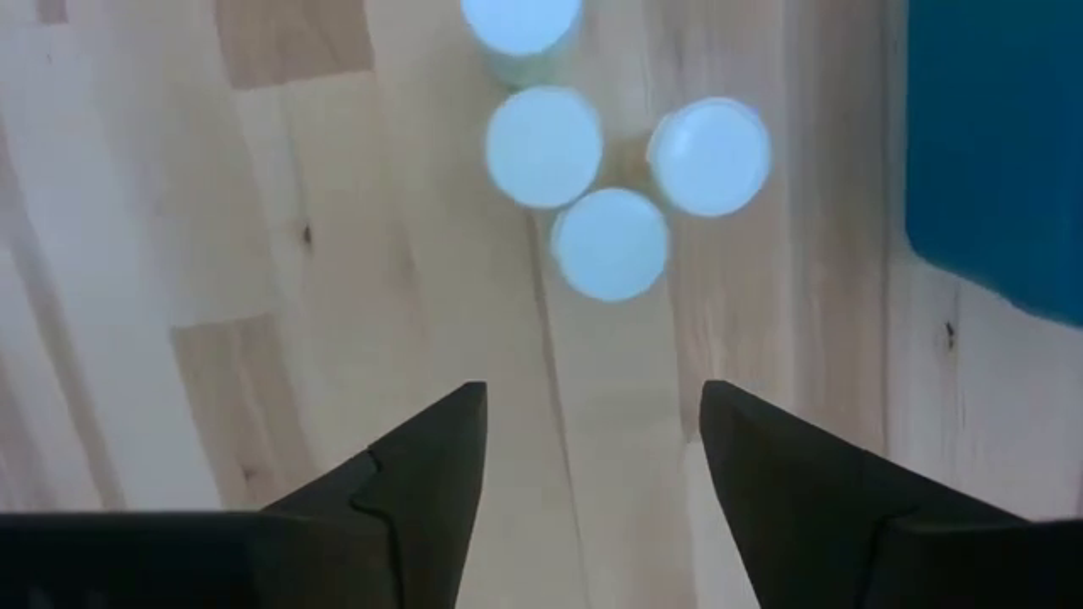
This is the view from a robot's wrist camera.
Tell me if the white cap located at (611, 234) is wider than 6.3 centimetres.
Nope
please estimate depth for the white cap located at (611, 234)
12.8 centimetres
